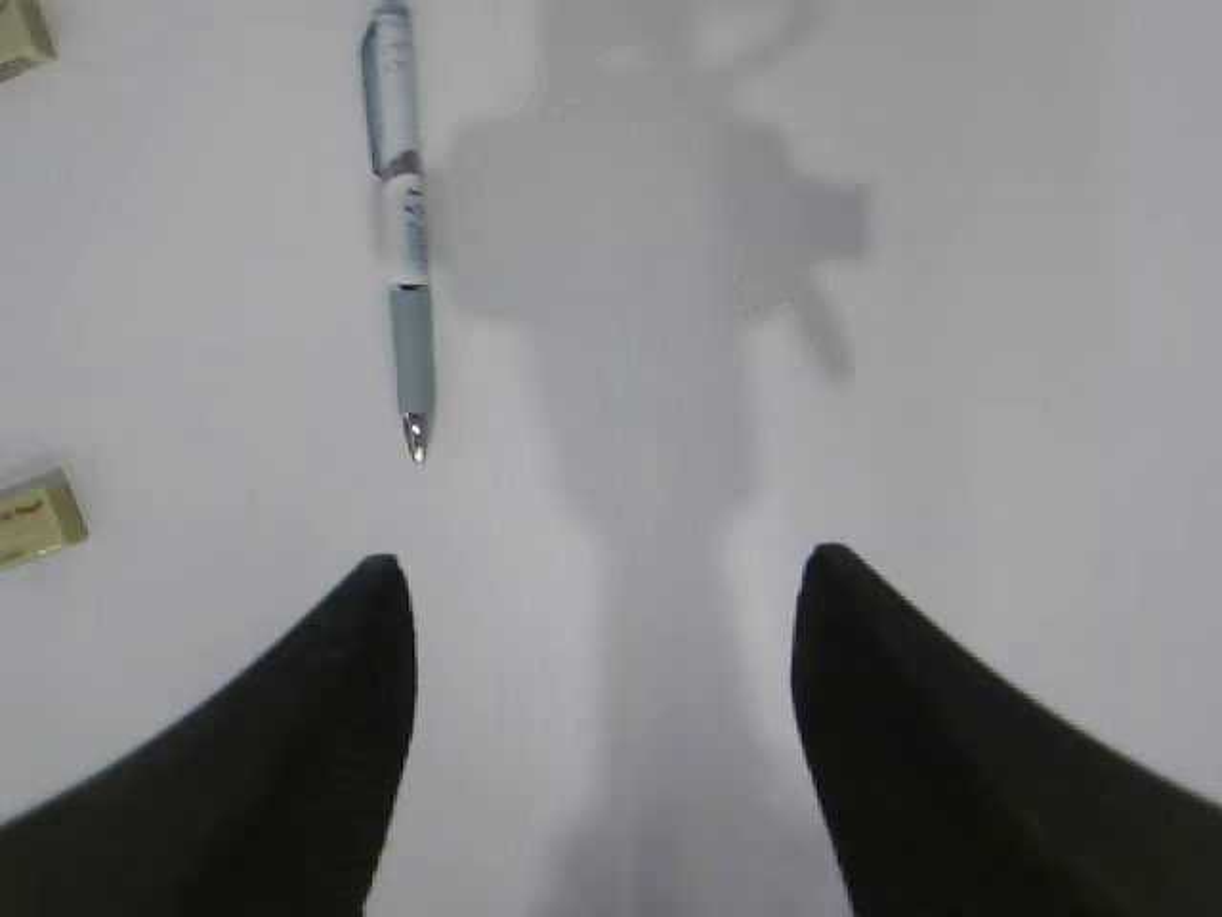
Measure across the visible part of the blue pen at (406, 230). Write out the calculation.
Physical size ≈ 1.5 cm
Opposite edges: (380, 232), (428, 229)
Size in the image = √((428 - 380)² + (232 - 229)²) = 48 px
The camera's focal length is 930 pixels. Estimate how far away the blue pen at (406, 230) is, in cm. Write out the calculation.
Distance = focal length × physical size / size in the image = 930 × 1.5 / 48 = 29.1 cm
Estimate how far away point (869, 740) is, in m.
0.09
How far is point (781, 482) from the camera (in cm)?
28.7
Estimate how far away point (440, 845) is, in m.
0.31
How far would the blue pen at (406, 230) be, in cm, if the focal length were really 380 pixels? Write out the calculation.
Distance = focal length × physical size / size in the image = 380 × 1.5 / 48 = 11.9 cm
